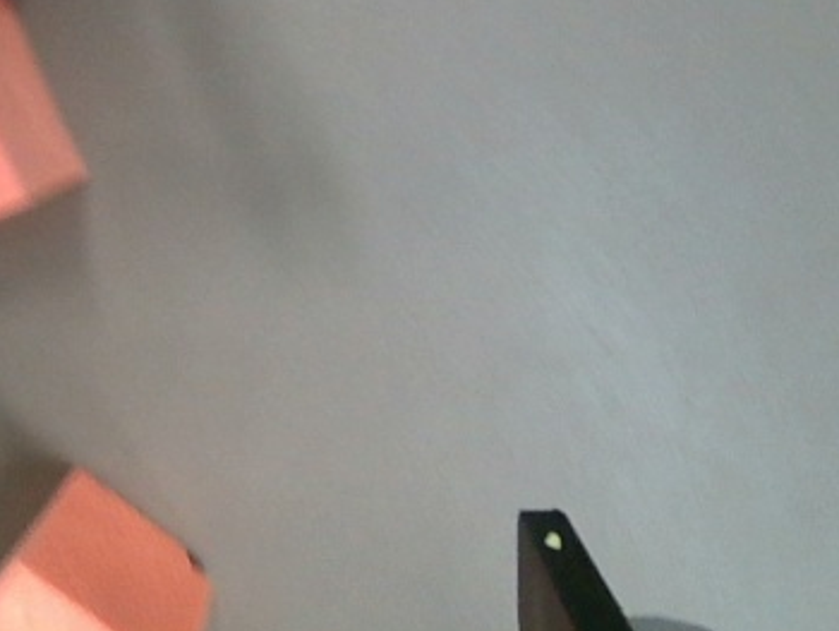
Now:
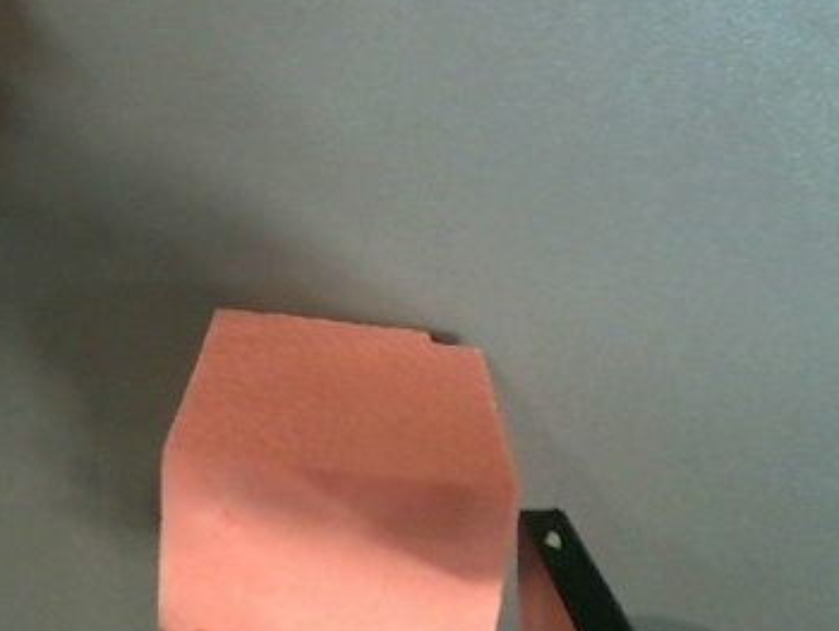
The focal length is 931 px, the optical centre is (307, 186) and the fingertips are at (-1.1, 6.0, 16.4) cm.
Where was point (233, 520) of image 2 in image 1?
[30, 622]
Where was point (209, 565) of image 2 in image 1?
out of view
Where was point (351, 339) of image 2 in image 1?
[144, 537]
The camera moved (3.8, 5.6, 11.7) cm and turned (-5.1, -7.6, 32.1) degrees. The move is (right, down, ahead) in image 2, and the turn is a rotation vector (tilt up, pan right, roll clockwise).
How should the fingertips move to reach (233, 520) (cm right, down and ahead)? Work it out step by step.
Same point in image 1: (30, 622)
Lens distortion: small
Without the rotation = (30, 622) rotated by (5.1, 7.6, -32.1) degrees = (397, 566)
Disparity in x = 397 - 233 = 164 px
Pixels from centre = 397 - 307 = 90 px
Depth = (focal length × move right - pixels from centre × move ahead) / disparity = (931 × 3.8 - 90 × 11.7) / 164 = (3537.8 - 1053) / 164 = 2484.8 / 164 = 15.2 cm
Right of the camera = (x - centre x) × depth / focal length = (233 - 307) × 15.2 / 931 = -1.2 cm
Down from the camera = (y - centre y) × depth / focal length = (520 - 186) × 15.2 / 931 = 5.5 cm
From the fingertips = (right, down, depth) - fingertips = (-1.2, 5.5, 15.2) - (-1.1, 6.0, 16.4) = (-0.1, -0.5, -1.2) cm
Between the fingers? yes
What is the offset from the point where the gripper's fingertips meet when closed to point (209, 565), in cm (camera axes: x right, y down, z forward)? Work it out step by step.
Same point in image 1: out of view, so can't triangulate
Depth by eye ≈ 15.3 cm
Right of the camera = (x - centre x) × depth / focal length = (209 - 307) × 15.3 / 931 = -1.6 cm
Down from the camera = (y - centre y) × depth / focal length = (565 - 186) × 15.3 / 931 = 6.2 cm
From the fingertips = (right, down, depth) - fingertips = (-1.6, 6.2, 15.3) - (-1.1, 6.0, 16.4) = (-0.5, 0.2, -1.1) cm
Between the fingers? yes
